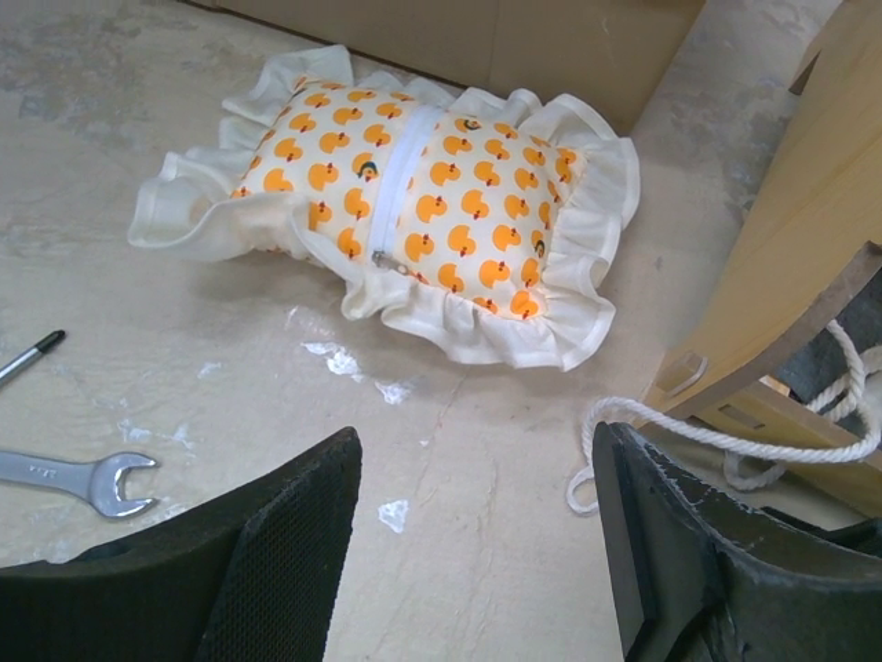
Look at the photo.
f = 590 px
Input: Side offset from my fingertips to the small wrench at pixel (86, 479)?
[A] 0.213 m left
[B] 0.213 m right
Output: [A]
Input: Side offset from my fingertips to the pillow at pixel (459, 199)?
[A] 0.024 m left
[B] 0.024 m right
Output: [A]
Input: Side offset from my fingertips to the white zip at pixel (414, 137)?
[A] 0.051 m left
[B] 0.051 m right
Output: [A]
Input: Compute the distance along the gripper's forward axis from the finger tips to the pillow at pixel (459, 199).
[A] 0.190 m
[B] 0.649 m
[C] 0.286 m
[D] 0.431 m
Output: [A]
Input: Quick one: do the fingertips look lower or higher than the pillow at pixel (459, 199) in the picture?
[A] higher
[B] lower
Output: [B]
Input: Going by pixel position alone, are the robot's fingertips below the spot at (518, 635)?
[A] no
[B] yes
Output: [A]
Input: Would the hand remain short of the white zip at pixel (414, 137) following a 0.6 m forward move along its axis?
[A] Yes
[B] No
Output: [B]
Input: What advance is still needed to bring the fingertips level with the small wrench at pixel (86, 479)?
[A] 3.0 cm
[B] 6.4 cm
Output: [B]
